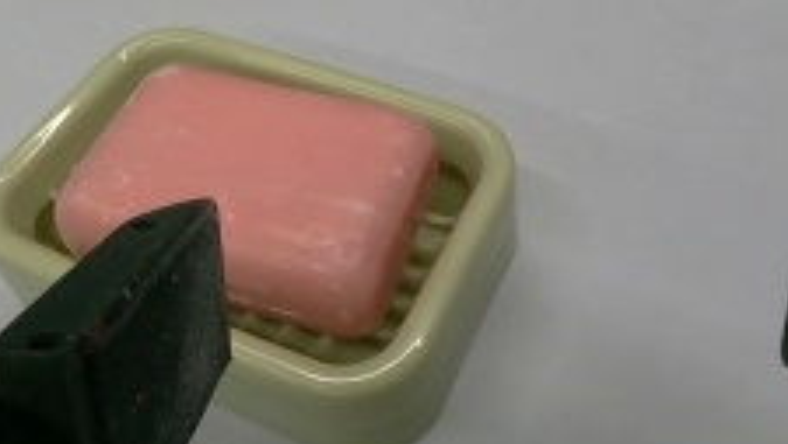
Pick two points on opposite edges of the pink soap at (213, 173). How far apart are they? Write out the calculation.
Physical size ≈ 7.7 cm
Endpoints: (99, 137), (412, 238)
Apparent size = √((412 - 99)² + (238 - 137)²) = 329 px
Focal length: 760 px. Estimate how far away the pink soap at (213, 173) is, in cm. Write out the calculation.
Distance = focal length · physical size / apparent size = 760 · 7.7 / 329 = 17.8 cm
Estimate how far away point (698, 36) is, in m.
0.256
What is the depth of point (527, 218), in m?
0.215
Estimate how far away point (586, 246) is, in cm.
20.9
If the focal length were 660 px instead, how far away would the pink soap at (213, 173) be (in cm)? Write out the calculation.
Distance = focal length · physical size / apparent size = 660 · 7.7 / 329 = 15.4 cm
